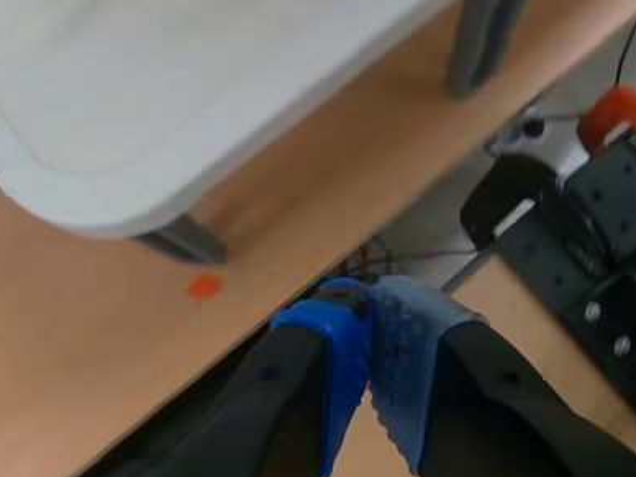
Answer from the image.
The estimated depth of pixel <17, 86> from the camera is 11.4 inches.
Of pixel <572, 18> and pixel <79, 177>, the more remote from the camera is pixel <572, 18>.
The z-distance from the camera to pixel <110, 327> is 19.7 inches.
Pixel <74, 274> lies at roughly 20.2 inches from the camera.
From the lens, pixel <71, 10> is about 11.8 inches away.
Pixel <302, 220> lies at roughly 19.8 inches from the camera.
From pixel <17, 86> to pixel <572, 18> it is 16.3 inches.
